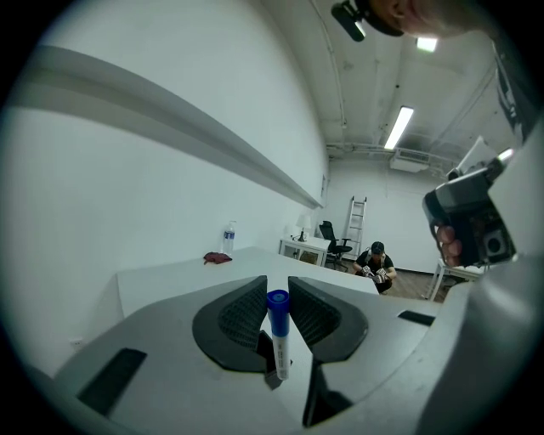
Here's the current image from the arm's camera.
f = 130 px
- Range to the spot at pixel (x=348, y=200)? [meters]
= 3.15
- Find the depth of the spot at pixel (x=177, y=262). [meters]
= 0.53
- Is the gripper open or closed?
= Mostly closed, with a narrow gap
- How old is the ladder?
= The photo can't show how old the ladder is.
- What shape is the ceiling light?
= Long and rectangular
